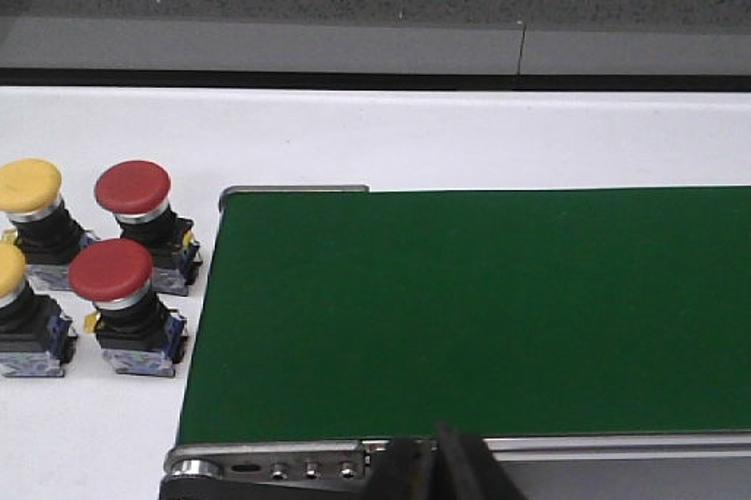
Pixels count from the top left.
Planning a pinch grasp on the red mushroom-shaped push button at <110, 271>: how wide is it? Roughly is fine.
about 4 cm
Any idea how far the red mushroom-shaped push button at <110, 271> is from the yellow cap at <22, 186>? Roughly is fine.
about 8 cm
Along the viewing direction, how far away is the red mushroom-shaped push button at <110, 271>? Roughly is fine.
about 34 cm
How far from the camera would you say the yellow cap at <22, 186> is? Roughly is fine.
about 38 cm
